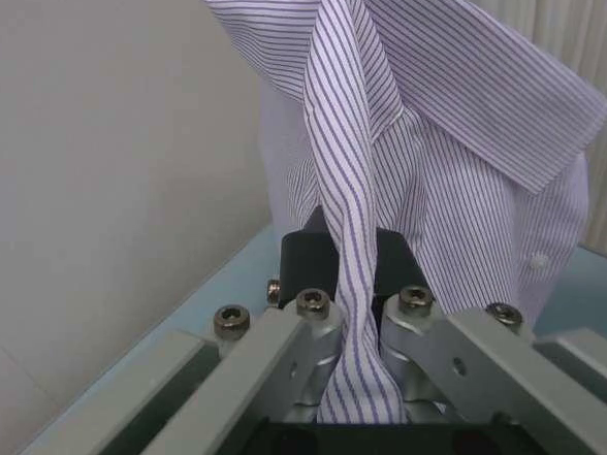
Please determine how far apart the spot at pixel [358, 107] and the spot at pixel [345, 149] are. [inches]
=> 0.8 in
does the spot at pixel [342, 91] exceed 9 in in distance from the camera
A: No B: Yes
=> A: No
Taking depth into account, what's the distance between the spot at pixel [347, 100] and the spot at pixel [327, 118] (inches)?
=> 0.4 in
